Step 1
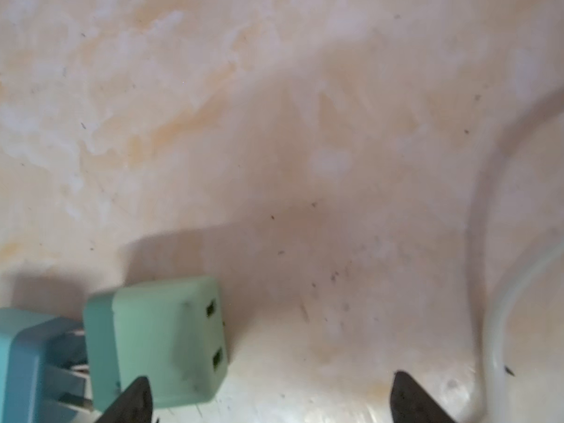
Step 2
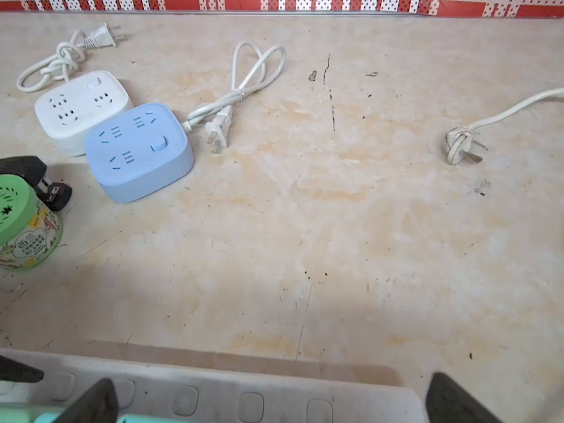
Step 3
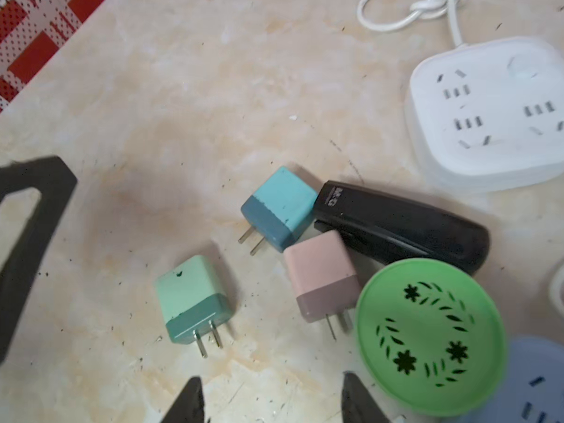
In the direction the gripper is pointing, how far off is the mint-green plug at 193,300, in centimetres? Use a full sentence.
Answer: Along the gripper's pointing direction, the mint-green plug at 193,300 lies ahead of the fingertips by 10.3 cm.
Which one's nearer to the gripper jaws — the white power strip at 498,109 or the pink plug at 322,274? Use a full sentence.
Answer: Of the white power strip at 498,109 and the pink plug at 322,274, the fingers are closer to the pink plug.
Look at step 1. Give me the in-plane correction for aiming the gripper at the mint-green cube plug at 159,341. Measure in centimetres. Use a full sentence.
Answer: The lateral and vertical move bringing the gripper in line with the mint-green cube plug at 159,341 is 3.7 cm to the left and 0.0 cm up.
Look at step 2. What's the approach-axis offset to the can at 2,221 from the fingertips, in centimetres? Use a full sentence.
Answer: The forward offset of the can at 2,221 from the gripper's fingertips along the tool axis is 16.8 cm.
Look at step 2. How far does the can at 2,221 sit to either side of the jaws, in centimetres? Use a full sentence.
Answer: To line the gripper up with the can at 2,221, it needs to move 21.5 cm to the left.
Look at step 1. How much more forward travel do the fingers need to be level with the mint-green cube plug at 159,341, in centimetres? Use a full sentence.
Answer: The along-axis distance from the fingertips to the mint-green cube plug at 159,341 works out to 2.0 cm.
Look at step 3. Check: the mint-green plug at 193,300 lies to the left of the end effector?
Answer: yes
